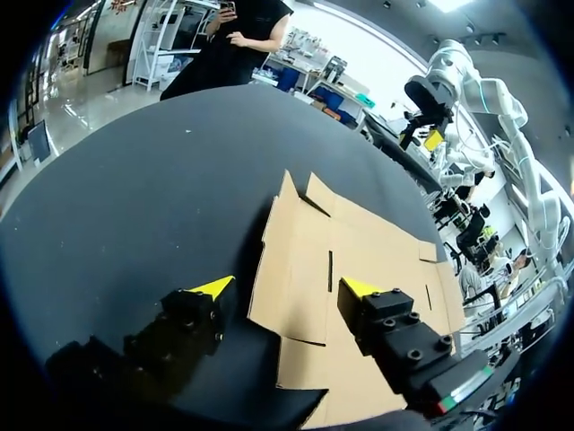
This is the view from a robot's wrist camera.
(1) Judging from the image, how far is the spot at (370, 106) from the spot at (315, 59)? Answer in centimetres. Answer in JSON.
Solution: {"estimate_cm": 168.5}
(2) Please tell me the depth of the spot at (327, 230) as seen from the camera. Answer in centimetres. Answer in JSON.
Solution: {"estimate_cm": 19.8}
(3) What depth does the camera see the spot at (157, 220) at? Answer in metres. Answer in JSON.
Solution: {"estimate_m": 0.123}
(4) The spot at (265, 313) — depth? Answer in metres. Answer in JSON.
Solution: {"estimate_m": 0.110}
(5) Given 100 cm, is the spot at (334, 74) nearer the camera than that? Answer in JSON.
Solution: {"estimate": false}
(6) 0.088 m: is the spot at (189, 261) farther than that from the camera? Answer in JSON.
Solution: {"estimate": true}
